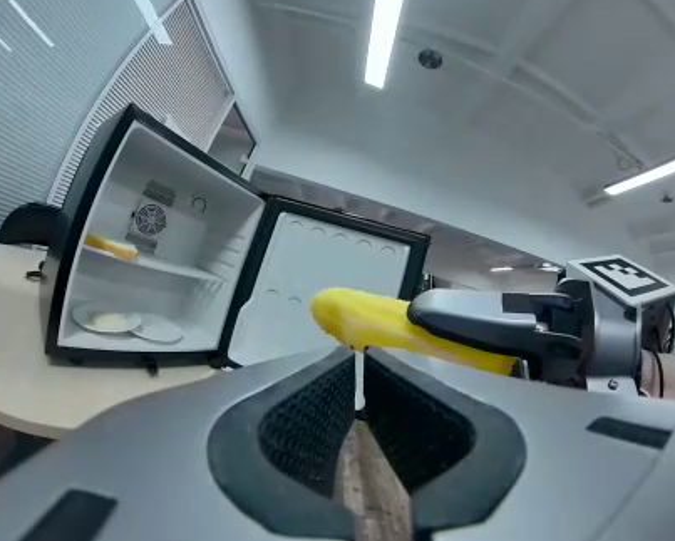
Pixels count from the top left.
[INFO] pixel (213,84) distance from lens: 1.661 meters.
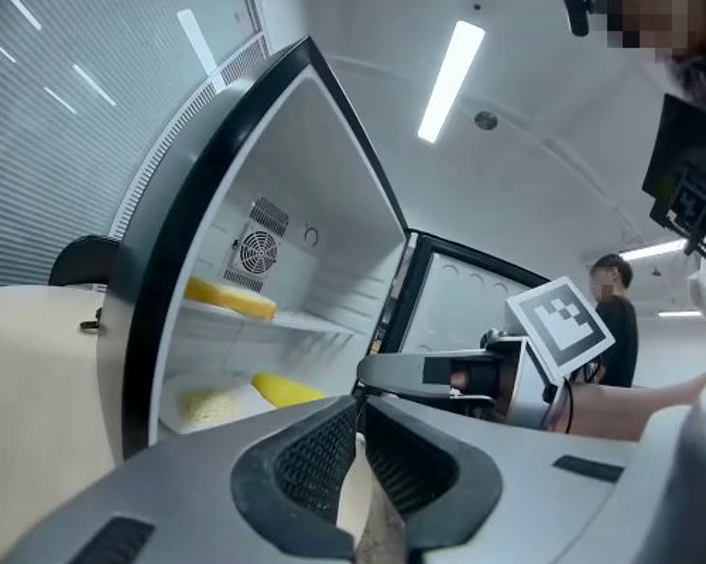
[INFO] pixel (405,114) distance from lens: 2.318 meters.
